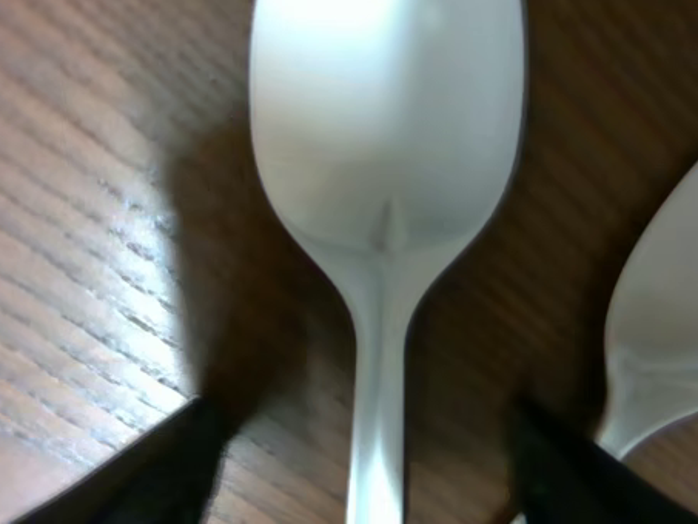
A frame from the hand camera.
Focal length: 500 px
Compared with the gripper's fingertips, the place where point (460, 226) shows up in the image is higher.
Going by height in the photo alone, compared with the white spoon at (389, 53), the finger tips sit lower.
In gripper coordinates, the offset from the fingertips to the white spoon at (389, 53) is 0 cm right, 7 cm up and 0 cm back.
